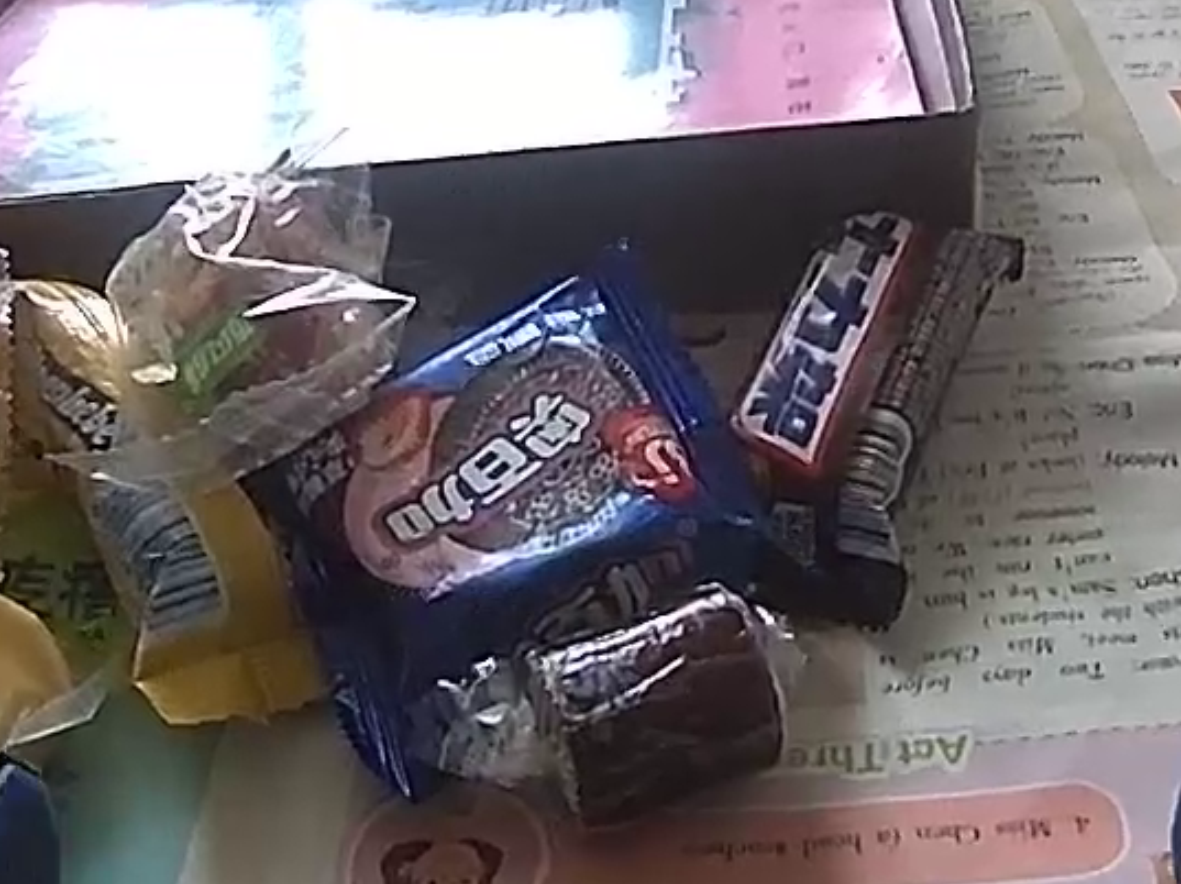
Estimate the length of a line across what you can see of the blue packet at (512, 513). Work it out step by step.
True span ≈ 7.1 cm
Edges: (318, 644), (707, 384)
Span in the image = √((707 − 318)² + (644 − 384)²) = 468 px
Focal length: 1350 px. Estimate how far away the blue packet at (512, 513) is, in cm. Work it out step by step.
Depth = focal length × true span ÷ span in the image = 1350 × 7.1 ÷ 468 = 20.5 cm
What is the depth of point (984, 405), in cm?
22.8
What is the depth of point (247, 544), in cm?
19.4
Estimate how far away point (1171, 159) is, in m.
0.28
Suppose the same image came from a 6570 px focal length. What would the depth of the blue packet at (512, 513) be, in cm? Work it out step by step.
Depth = focal length × true span ÷ span in the image = 6570 × 7.1 ÷ 468 = 99.7 cm
